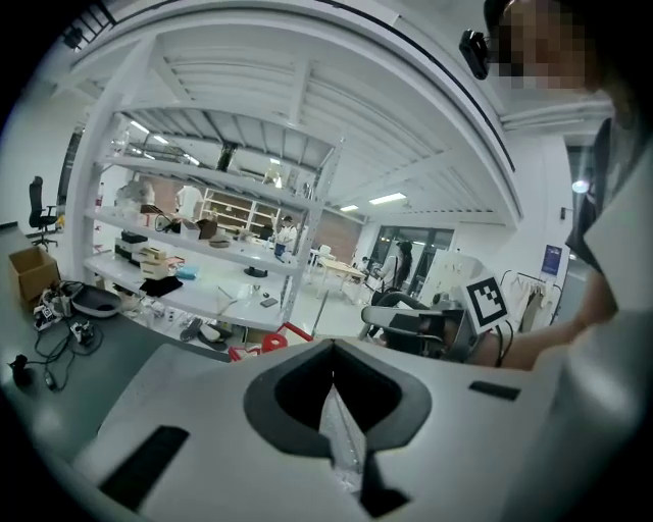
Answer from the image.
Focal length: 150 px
i need the depth for pixel (350, 251)
I need it in m. Answer: Pixel (350, 251) sits about 5.52 metres away.
the depth at pixel (318, 281), in m? Answer: Roughly 4.52 metres from the viewpoint.
What's the z-distance of pixel (379, 189) from the camera, in m? Answer: 3.22 metres, roughly.
Let me know the depth of pixel (396, 172). I need it in m. Answer: Estimated at 2.49 metres.
Please tell me the depth of pixel (252, 208) as seen from the camera. I need it in m. Answer: Close to 4.81 metres.
